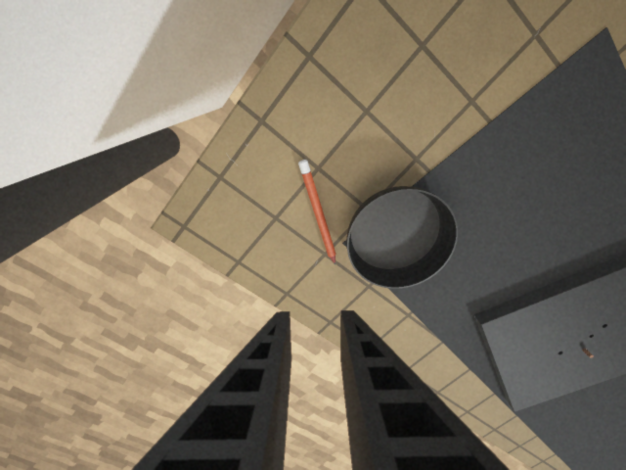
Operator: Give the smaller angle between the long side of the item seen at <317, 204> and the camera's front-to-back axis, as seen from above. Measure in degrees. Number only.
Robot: 13
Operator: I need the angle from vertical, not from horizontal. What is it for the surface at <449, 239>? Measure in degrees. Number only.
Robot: 9
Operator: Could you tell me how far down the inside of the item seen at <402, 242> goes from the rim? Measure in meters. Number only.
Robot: 0.023
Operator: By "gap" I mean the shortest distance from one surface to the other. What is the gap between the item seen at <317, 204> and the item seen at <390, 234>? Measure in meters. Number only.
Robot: 0.016
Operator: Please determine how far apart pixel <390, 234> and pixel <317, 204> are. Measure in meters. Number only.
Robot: 0.073
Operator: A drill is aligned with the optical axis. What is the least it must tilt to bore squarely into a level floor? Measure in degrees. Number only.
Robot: 26
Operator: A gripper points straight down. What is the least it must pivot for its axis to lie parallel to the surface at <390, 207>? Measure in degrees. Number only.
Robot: 90
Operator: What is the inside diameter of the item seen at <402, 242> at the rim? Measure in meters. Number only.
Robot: 0.091
